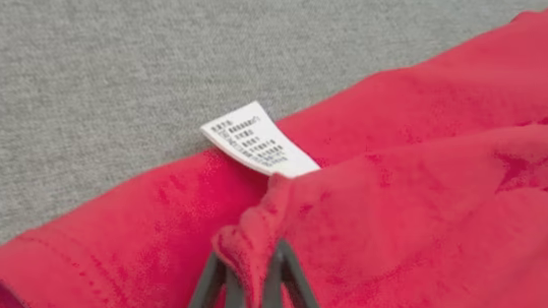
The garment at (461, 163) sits 7.1 in from the camera.
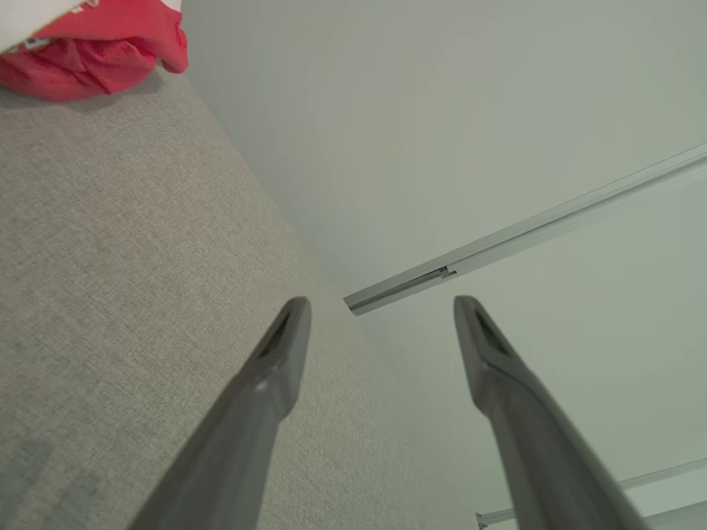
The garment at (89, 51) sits 7.4 in from the camera.
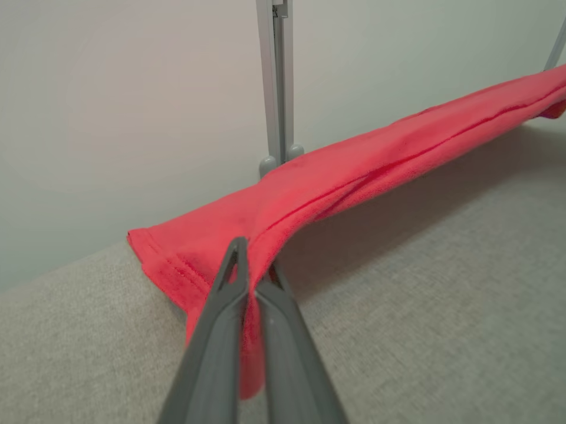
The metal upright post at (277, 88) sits 20.5 in from the camera.
